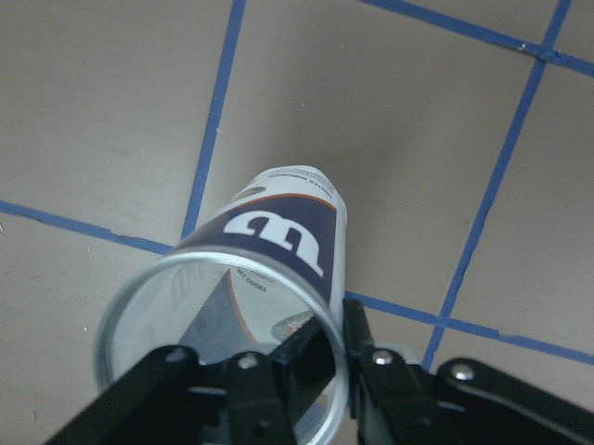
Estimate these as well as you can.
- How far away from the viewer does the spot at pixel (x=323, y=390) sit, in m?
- It's about 0.146 metres away.
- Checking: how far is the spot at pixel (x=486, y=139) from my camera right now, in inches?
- It's 14.1 inches away.
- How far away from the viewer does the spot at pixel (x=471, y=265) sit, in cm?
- It's roughly 38.1 centimetres from the lens.
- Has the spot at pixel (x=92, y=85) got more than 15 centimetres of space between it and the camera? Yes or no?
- Yes
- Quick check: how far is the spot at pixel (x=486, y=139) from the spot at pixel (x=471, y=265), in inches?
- Looks like 4.3 inches.
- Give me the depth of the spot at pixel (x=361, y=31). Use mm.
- Maybe 336 millimetres.
